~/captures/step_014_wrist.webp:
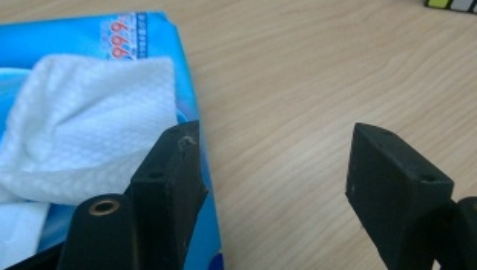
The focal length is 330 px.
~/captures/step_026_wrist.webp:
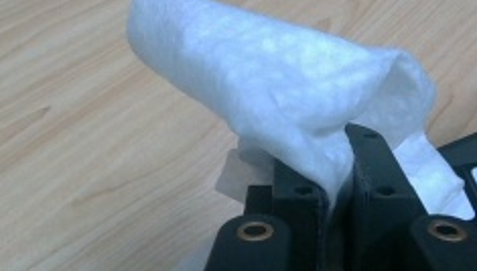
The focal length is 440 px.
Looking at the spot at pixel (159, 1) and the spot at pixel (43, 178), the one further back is the spot at pixel (43, 178).
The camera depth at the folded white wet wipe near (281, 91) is 90mm.
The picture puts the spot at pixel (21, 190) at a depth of 211mm.
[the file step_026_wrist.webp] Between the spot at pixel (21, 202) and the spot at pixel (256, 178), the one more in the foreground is the spot at pixel (256, 178).
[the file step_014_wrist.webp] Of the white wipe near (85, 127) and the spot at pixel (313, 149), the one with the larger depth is the spot at pixel (313, 149).
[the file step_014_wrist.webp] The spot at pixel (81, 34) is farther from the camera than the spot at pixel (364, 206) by 86mm.
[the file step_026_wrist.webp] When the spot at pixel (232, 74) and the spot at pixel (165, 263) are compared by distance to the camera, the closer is the spot at pixel (232, 74).
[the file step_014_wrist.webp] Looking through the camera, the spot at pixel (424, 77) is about 242mm away.
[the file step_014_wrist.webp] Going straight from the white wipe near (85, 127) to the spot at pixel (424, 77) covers 229mm.
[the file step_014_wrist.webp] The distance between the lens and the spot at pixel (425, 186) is 70mm.
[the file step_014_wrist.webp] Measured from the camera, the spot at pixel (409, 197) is 72mm away.
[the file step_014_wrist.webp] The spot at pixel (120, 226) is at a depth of 63mm.
